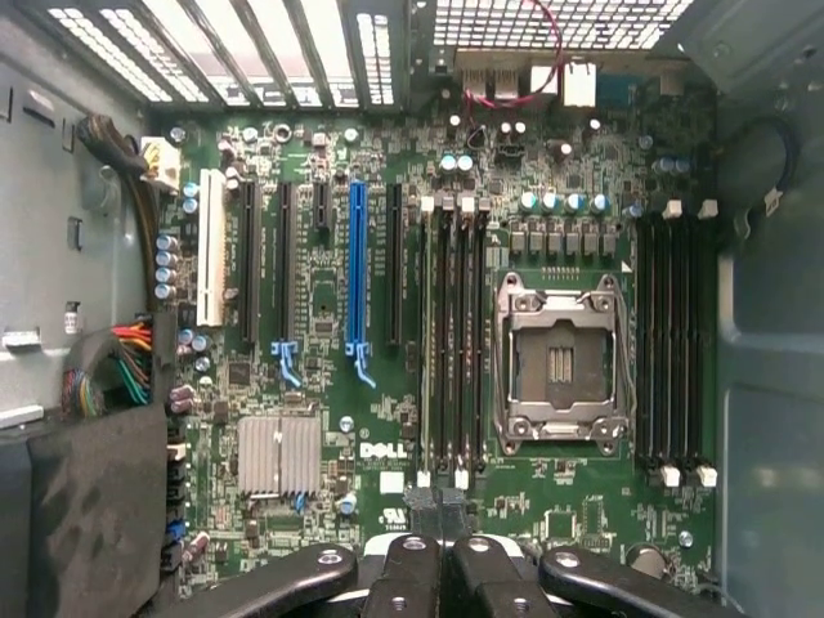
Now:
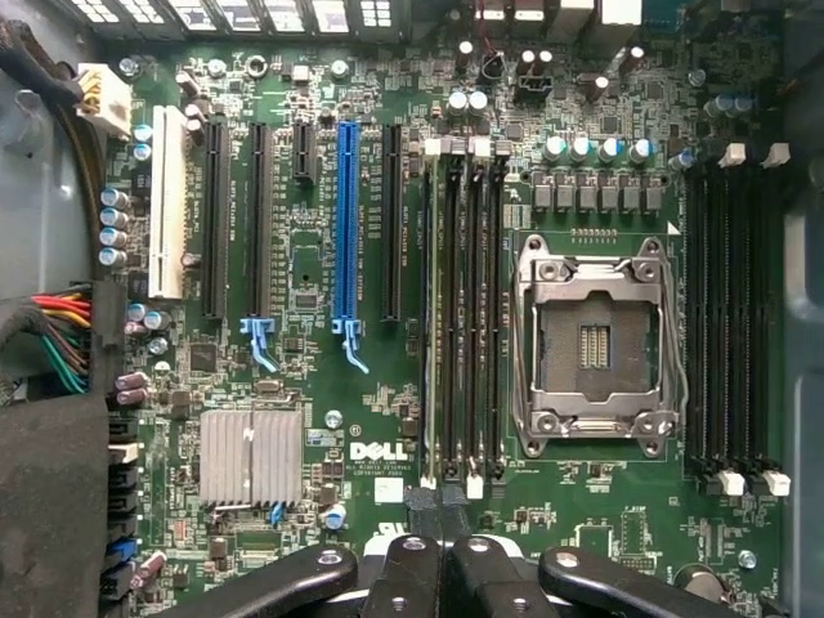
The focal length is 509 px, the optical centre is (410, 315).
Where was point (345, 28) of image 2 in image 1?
[356, 102]
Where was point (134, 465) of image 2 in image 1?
[183, 461]
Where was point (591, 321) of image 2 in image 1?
[558, 343]
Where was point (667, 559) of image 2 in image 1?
[620, 539]
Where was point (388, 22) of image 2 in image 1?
[391, 101]
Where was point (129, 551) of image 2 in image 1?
[179, 532]
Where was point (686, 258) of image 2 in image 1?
[637, 291]
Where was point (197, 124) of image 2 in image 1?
[235, 183]
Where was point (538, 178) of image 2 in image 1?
[515, 226]
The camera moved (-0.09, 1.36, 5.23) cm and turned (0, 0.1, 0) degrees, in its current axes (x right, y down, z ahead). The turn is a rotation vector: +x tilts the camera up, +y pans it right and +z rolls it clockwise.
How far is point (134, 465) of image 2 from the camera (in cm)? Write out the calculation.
In image 1: (183, 461)
Lens distortion: small
Without the rotation = (183, 461) rotated by (0, -0.1, 0) degrees = (182, 461)
Disparity in x = 182 − 134 = 48 px
Pixels from centre = 182 − 410 = -228 px
Depth = (focal length × move right − pixels from centre × move ahead) ÷ disparity = (509 × (-0.09) − (-228) × 5.23) ÷ 48 = (-45.81 − (-1192.44)) ÷ 48 = 1146.63 ÷ 48 = 23.9 cm
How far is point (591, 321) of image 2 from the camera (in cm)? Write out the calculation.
In image 1: (558, 343)
Lens distortion: small
Without the rotation = (558, 343) rotated by (0, -0.1, 0) degrees = (557, 343)
Disparity in x = 557 − 591 = -34 px
Pixels from centre = 557 − 410 = 147 px
Depth = (focal length × move right − pixels from centre × move ahead) ÷ disparity = (509 × (-0.09) − 147 × 5.23) ÷ (-34) = (-45.81 − 768.81) ÷ (-34) = -814.62 ÷ (-34) = 24.0 cm
